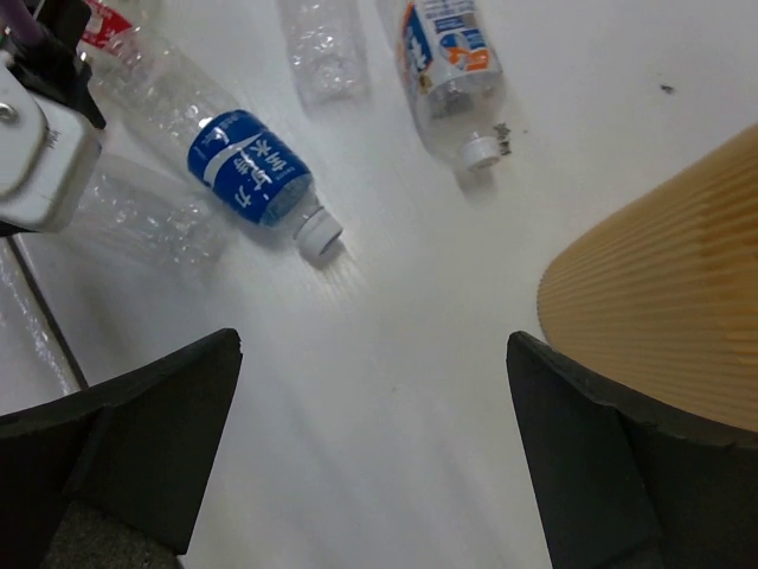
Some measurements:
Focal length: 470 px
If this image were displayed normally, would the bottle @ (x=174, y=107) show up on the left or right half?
left

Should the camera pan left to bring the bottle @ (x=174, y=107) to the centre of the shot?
yes

